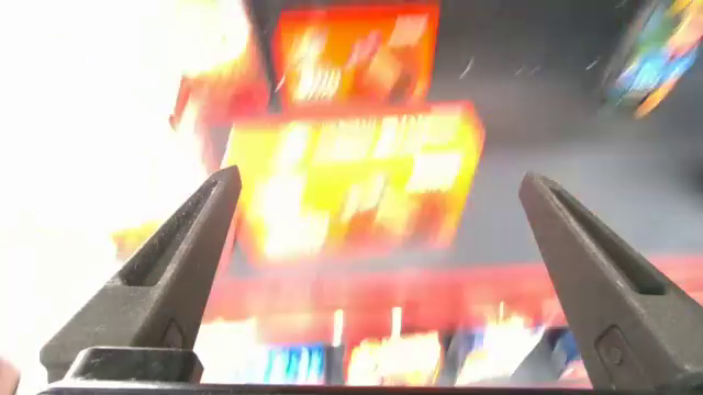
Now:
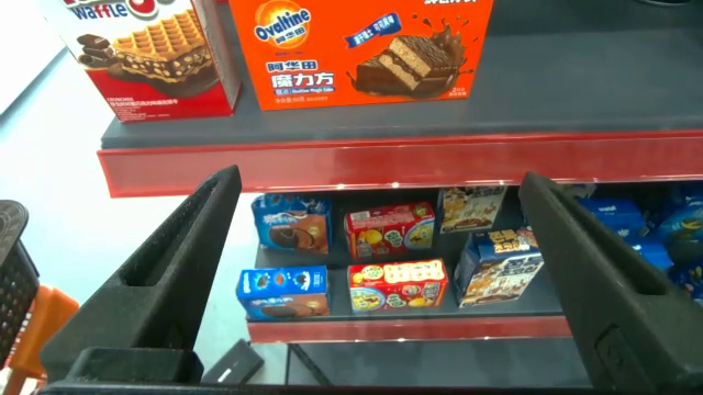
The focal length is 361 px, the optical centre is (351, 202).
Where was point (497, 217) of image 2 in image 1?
hidden
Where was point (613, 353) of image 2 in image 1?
on the gripper
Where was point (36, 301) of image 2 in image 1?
out of view
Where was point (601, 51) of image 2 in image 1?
[577, 172]
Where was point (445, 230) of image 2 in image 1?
hidden
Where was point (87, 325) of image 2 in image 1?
on the gripper
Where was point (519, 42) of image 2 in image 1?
[500, 162]
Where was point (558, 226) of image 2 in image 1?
on the gripper
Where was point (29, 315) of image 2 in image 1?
out of view
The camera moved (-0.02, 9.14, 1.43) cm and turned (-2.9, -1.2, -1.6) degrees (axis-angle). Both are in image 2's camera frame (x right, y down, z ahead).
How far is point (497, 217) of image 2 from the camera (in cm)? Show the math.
Match in image 1: hidden, so can't triangulate
Estimated depth ≈ 61.1 cm
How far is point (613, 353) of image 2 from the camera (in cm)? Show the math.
Match in image 1: it moves with the camera, so can't triangulate
Estimated depth ≈ 8.2 cm
